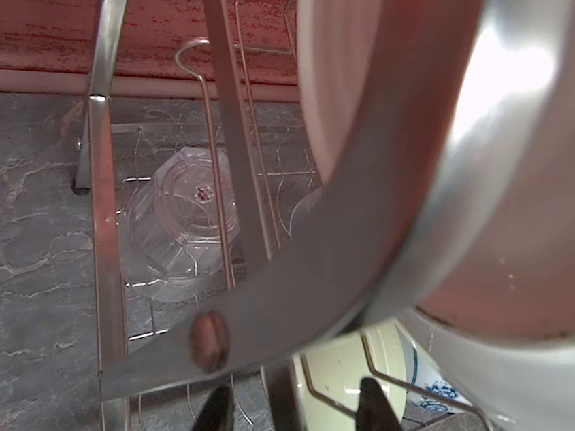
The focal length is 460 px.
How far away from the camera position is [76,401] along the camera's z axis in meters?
0.36

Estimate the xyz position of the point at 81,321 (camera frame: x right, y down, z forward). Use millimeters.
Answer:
(-161, 75, 377)

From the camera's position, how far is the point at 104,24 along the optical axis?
224 millimetres

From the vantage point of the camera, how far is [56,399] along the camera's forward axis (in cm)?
35.7

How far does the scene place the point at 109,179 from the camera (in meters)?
0.27

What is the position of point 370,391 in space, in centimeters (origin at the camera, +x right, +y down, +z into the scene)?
(1.6, 3.1, 9.5)

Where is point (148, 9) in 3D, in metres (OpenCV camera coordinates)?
(-0.122, -0.171, 0.387)

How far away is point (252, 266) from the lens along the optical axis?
102 millimetres

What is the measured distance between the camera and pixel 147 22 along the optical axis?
0.40 metres

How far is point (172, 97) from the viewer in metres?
0.47

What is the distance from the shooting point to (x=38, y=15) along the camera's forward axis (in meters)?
0.37

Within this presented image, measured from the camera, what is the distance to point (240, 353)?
0.08 meters
